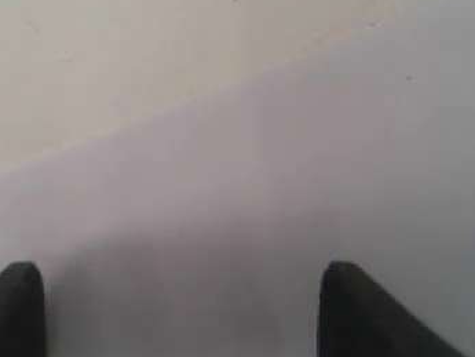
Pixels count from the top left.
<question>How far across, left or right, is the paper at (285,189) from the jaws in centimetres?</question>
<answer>right 2.1cm</answer>
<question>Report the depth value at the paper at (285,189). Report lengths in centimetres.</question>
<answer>13.6cm</answer>
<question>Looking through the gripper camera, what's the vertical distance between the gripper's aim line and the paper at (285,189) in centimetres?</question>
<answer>up 1.3cm</answer>
